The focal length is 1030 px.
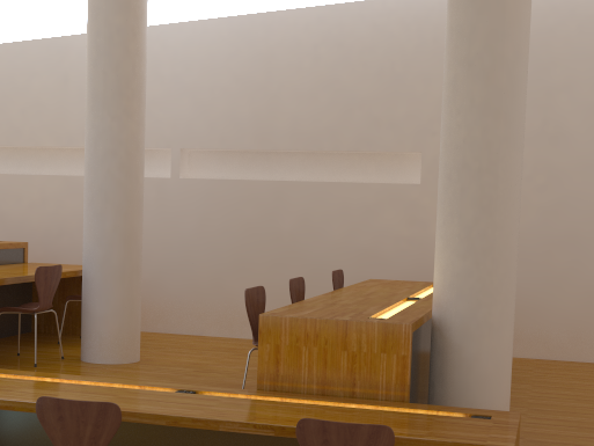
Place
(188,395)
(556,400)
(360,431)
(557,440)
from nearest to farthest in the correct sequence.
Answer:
(360,431) < (188,395) < (557,440) < (556,400)

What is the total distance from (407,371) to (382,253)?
12.3 feet

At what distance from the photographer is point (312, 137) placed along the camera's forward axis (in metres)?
8.77

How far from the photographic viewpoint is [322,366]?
5011 millimetres

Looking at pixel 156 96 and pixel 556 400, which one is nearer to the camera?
pixel 556 400

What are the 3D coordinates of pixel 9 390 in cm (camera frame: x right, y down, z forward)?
(-136, 80, 479)

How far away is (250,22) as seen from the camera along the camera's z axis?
8.90 metres

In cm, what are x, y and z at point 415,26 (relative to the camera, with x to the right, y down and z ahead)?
(96, -160, 857)

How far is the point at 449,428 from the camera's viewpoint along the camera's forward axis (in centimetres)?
434

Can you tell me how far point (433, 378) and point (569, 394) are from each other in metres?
1.68

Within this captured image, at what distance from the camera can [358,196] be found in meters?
8.68

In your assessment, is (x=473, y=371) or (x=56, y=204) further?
(x=56, y=204)

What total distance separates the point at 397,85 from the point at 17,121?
3.50m

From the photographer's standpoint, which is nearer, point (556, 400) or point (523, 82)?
point (523, 82)

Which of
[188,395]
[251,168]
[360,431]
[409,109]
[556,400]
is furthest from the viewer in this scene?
[251,168]

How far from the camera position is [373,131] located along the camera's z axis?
865 cm

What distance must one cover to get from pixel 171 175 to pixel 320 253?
4.92 ft

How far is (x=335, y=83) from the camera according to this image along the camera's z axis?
343 inches

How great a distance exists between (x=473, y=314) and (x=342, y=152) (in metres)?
3.84

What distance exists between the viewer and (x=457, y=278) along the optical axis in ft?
17.3

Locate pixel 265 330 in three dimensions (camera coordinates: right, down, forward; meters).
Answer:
(-0.16, 0.54, 5.08)

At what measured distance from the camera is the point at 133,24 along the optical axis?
722 centimetres

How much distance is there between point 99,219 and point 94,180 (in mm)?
278
